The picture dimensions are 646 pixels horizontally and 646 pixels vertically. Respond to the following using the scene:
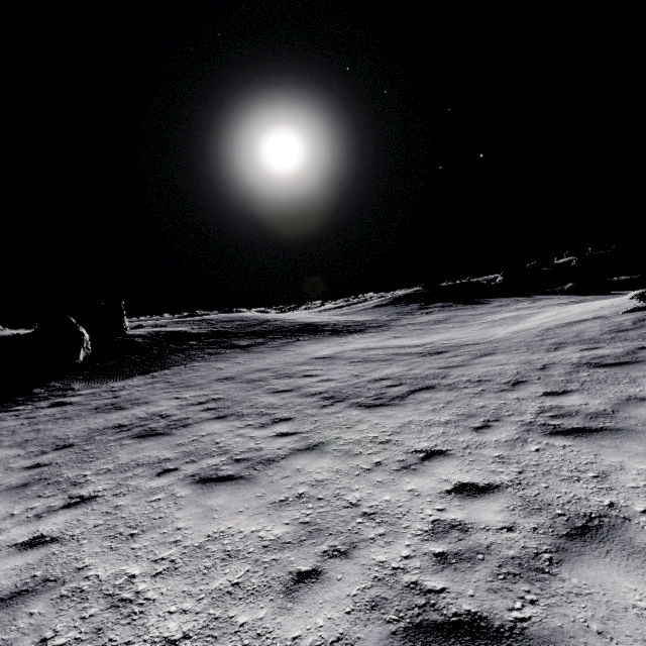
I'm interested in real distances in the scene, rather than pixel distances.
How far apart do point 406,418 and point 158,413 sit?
7950 mm

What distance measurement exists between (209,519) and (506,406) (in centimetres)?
586

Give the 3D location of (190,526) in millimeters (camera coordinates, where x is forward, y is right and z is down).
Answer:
(4180, -1718, 2632)

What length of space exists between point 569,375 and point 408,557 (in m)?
6.83

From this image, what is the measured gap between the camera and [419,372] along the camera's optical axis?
35.9ft

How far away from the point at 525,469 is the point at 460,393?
3.77m

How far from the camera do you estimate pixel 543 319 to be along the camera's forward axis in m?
16.5

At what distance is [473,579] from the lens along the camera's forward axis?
276 centimetres

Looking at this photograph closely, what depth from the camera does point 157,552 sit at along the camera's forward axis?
12.3 ft

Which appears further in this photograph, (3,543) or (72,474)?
(72,474)

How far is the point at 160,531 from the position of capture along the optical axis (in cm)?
416

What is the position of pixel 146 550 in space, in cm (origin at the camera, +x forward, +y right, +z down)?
(382, -208, 269)

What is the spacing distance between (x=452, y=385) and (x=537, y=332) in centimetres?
724

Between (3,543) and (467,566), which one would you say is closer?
(467,566)

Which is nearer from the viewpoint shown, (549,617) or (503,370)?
(549,617)

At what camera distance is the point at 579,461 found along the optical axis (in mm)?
4254

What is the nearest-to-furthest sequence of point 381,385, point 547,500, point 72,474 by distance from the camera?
1. point 547,500
2. point 72,474
3. point 381,385

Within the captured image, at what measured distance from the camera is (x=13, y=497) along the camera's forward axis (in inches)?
236

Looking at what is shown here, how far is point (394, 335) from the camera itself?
20.3 meters

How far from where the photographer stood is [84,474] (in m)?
6.52

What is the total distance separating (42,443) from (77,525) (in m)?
6.18

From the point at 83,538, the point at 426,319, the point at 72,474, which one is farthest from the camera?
the point at 426,319

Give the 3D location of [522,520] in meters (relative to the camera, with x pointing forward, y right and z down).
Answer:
(3.37, 2.08, 2.06)
